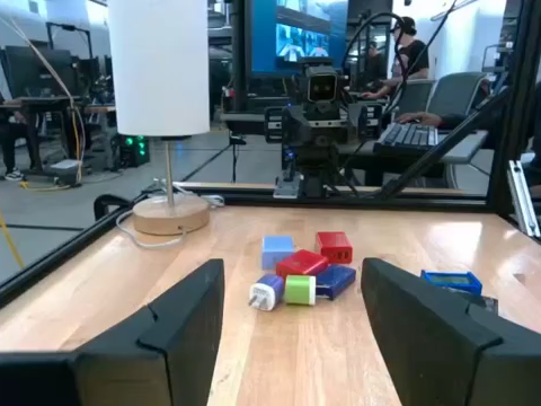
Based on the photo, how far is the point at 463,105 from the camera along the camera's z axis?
1.70 metres

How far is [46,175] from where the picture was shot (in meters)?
4.18

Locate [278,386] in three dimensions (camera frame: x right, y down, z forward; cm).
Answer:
(0.7, 15.8, 31.2)

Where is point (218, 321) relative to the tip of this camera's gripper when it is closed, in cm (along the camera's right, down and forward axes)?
(-2.0, 1.1, -1.5)

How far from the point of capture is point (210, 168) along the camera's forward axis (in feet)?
14.69

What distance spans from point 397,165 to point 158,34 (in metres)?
0.69

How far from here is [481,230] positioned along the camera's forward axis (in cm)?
64.3

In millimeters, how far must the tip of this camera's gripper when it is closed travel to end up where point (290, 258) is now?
373

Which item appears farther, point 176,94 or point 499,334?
point 176,94

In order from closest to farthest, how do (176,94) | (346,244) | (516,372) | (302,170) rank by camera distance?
(516,372)
(346,244)
(176,94)
(302,170)

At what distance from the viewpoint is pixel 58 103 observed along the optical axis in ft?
14.04

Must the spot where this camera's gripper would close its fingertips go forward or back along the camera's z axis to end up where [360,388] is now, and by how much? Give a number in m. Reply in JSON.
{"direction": "forward", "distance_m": 0.200}

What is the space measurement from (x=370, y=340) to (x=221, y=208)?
464 mm

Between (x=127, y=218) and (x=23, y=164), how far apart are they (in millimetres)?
4995

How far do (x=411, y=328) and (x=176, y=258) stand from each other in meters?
0.50

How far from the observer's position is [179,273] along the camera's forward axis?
0.50m

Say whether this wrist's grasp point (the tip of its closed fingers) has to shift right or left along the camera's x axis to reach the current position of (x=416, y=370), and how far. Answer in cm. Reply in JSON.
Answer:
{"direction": "right", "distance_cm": 2.5}

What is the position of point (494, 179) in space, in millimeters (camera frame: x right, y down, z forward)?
(429, -44, 712)

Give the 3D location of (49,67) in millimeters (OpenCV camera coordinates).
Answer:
(-2614, -1602, 4196)

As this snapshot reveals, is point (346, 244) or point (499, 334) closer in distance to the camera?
point (499, 334)

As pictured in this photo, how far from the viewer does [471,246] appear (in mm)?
582

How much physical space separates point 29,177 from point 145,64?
4.63m

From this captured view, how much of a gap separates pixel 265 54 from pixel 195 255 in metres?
0.83

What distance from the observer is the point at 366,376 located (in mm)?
324

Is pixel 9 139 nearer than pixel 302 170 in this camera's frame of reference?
No

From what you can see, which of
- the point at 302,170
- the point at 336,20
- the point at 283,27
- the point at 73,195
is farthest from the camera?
the point at 73,195

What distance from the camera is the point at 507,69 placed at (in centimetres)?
66.6
